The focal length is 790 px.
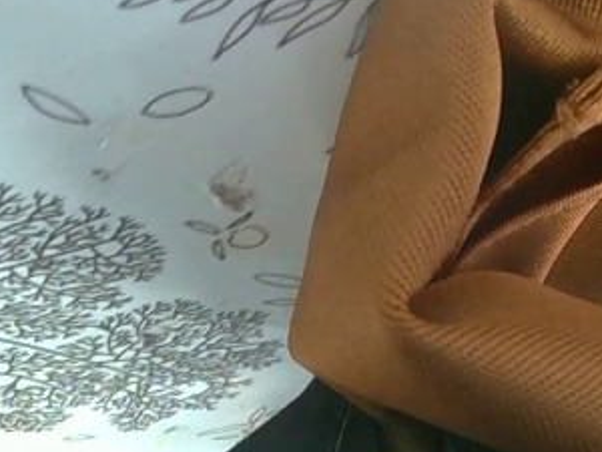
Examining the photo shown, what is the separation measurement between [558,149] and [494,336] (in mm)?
27

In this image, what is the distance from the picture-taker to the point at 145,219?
0.105 m

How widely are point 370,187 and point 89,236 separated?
1.61 inches

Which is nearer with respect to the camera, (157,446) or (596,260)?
(596,260)

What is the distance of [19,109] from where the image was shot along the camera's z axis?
8.5 cm

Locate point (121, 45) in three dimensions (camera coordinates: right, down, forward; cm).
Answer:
(-1.7, -1.8, 8.1)

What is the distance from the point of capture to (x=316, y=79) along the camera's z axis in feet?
0.294

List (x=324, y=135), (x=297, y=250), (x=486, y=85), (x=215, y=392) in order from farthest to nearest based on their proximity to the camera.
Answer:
(x=215, y=392) > (x=297, y=250) > (x=324, y=135) > (x=486, y=85)

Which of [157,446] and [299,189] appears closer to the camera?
[299,189]

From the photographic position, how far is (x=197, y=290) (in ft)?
0.404

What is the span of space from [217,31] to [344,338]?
0.035m

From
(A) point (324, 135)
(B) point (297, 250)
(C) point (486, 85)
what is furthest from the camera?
(B) point (297, 250)

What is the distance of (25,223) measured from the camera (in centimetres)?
10.1

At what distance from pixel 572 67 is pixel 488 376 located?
3.5cm

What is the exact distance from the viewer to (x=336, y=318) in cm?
8.8

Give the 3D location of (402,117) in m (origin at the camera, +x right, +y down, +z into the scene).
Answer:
(0.011, -0.011, 0.081)

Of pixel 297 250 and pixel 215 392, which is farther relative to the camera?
pixel 215 392

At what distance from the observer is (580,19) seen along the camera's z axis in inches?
3.18

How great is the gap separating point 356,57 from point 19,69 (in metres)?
0.034

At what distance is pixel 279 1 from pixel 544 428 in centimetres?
5.0

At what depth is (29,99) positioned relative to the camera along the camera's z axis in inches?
3.33

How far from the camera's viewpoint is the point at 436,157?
0.079 metres

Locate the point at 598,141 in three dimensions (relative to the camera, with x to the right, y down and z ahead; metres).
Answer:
(0.036, -0.010, 0.092)
